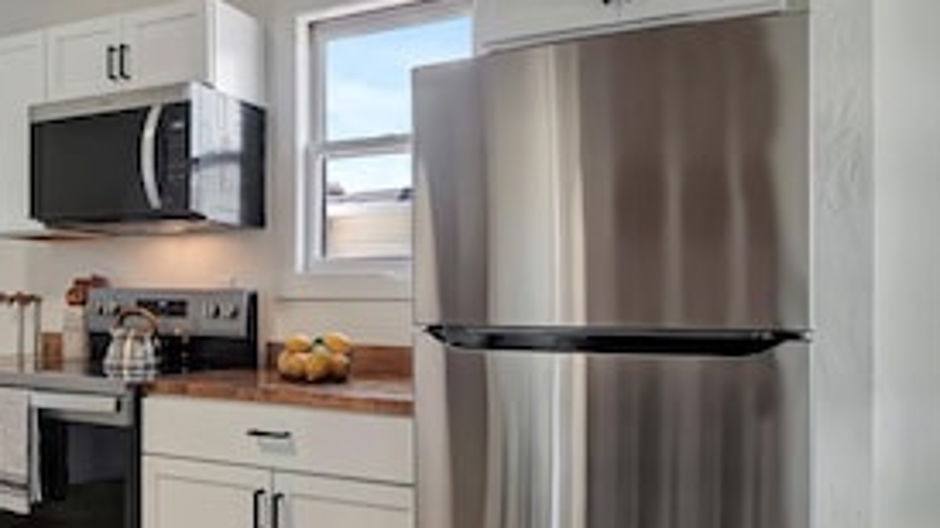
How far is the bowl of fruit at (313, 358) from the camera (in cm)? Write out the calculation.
Edges: (274, 360), (351, 357)
True span ≈ 23.3 cm
Span in pixels = sqrt((351 - 274)^2 + (360 - 357)^2) = 77 px
Focal length ≈ 850 px
Distance from the camera = focal length * true span / span in pixels = 850 * 23.3 / 77 = 257.2 cm
